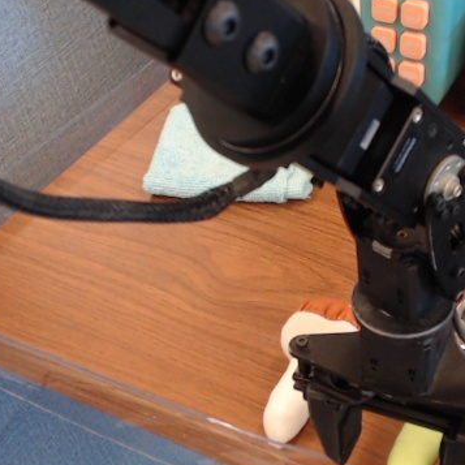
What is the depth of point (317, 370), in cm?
35.3
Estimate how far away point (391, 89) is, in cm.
21.8
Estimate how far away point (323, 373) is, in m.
0.351
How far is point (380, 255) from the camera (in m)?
0.280
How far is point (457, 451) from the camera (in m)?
0.333
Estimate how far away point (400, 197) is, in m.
0.233
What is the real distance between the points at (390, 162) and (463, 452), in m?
0.155
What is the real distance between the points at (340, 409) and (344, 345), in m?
0.029
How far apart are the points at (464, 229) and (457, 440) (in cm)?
10.2
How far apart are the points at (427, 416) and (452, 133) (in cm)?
14.3
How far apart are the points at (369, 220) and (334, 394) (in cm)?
9.8
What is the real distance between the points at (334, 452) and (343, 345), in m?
0.058
